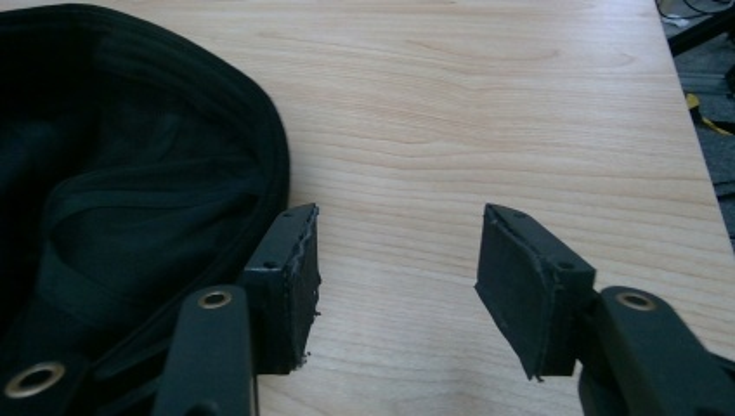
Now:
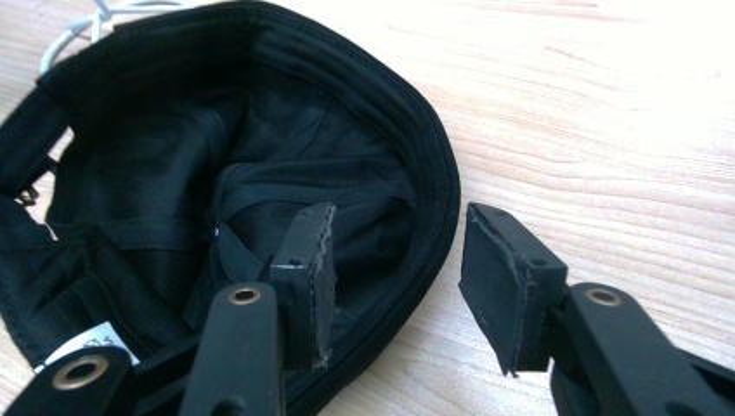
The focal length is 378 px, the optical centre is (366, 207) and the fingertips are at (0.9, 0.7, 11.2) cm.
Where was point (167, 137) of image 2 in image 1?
out of view
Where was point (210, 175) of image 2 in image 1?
[41, 191]
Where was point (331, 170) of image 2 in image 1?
[178, 173]
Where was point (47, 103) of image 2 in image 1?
out of view
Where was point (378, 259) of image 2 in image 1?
[218, 256]
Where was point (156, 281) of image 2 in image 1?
out of view
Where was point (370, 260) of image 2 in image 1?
[206, 257]
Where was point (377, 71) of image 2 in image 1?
[216, 68]
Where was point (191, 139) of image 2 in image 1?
[10, 152]
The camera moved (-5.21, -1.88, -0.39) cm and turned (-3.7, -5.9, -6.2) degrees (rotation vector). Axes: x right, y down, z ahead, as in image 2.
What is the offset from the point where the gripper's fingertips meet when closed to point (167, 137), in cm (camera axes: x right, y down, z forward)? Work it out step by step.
Match in image 1: out of view, so can't triangulate
Depth ≈ 19.0 cm
Right of the camera = (x − centre x) × depth / focal length = (167 − 366) × 19.0 / 378 = -10.0 cm
Down from the camera = (y − centre y) × depth / focal length = (137 − 207) × 19.0 / 378 = -3.5 cm
From the fingertips = (right, down, depth) − fingertips = (-10.0, -3.5, 19.0) − (0.9, 0.7, 11.2) = (-10.9, -4.2, 7.8) cm
Between the fingers? no
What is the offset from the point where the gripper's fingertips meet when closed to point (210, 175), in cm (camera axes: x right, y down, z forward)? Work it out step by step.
Match in image 1: (41, 191)
Lens distortion: small
Corrected for the turn = (41, 191) rotated by (3.7, 5.9, 6.2) degrees = (106, 138)
Parallax in x = 106 − 210 = -104 px
Pixels from centre = 106 − 366 = -260 px
Depth = (focal length × move right − pixels from centre × move ahead) / parallax = (378 × (-5.21) − (-260) × (-0.39)) / (-104) = (-1969.38 − 101.4) / (-104) = -2070.78 / (-104) = 19.9 cm
Right of the camera = (x − centre x) × depth / focal length = (210 − 366) × 19.9 / 378 = -8.2 cm
Down from the camera = (y − centre y) × depth / focal length = (175 − 207) × 19.9 / 378 = -1.7 cm
From the fingertips = (right, down, depth) − fingertips = (-8.2, -1.7, 19.9) − (0.9, 0.7, 11.2) = (-9.1, -2.4, 8.7) cm
Between the fingers? no
